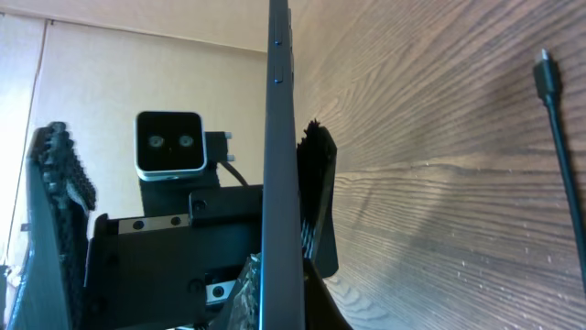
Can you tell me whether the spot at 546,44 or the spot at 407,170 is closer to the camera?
the spot at 546,44
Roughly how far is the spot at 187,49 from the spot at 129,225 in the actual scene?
approx. 0.801 m
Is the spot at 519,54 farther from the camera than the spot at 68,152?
yes
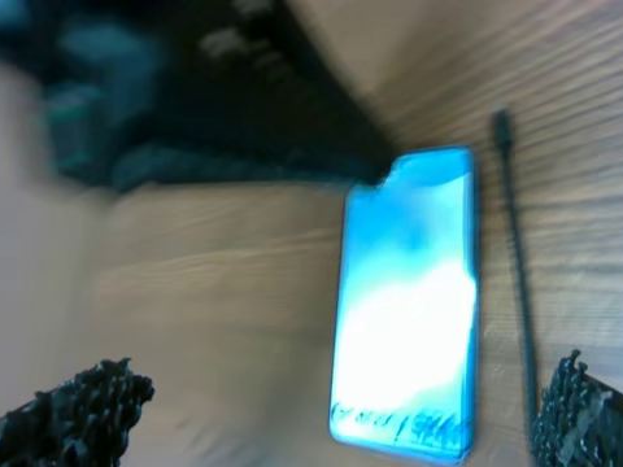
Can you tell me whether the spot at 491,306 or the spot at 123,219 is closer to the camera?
the spot at 491,306
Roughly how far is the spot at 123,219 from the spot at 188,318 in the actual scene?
approx. 0.388 m
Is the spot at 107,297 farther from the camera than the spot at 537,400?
yes
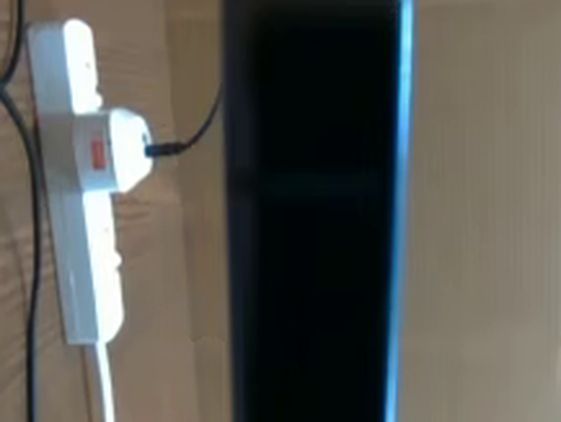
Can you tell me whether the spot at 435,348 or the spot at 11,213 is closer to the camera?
the spot at 11,213
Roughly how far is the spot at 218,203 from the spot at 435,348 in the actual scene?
approx. 0.298 m
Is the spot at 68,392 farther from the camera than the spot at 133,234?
no
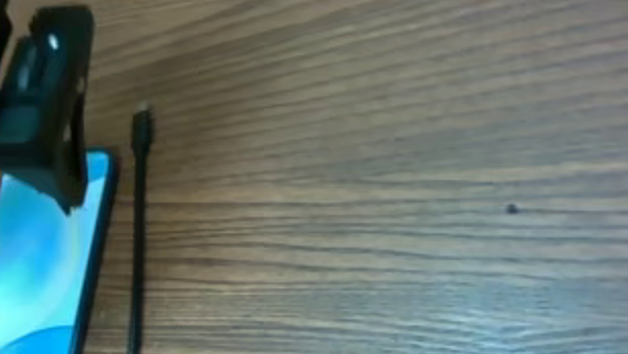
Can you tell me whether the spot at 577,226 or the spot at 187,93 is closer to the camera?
the spot at 577,226
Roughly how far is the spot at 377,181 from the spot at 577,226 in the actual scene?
approx. 0.086 m
